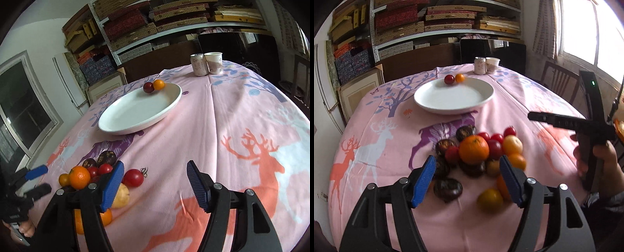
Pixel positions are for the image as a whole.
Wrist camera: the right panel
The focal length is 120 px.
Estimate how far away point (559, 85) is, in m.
0.730
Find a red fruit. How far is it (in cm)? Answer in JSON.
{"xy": [449, 79], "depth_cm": 43.4}
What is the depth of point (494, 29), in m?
1.052
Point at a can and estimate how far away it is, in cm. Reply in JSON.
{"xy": [480, 65], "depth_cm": 55.0}
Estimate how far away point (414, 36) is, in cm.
87.0
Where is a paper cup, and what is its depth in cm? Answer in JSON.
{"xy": [492, 64], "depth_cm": 55.1}
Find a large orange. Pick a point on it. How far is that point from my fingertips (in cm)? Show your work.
Where the fingertips would meet: at (467, 158), depth ≈ 13.1 cm
Large orange: at (473, 149), depth ≈ 16.7 cm
Ahead = object depth − fingertip depth = 16.7 − 13.1 = 3.6 cm
Right of the fingertips ≈ 0.9 cm
Down from the fingertips ≈ -0.4 cm
Total distance = √(ahead² + right² + down²) = √(3.6² + 0.9² + (-0.4)²) = 3.7 cm
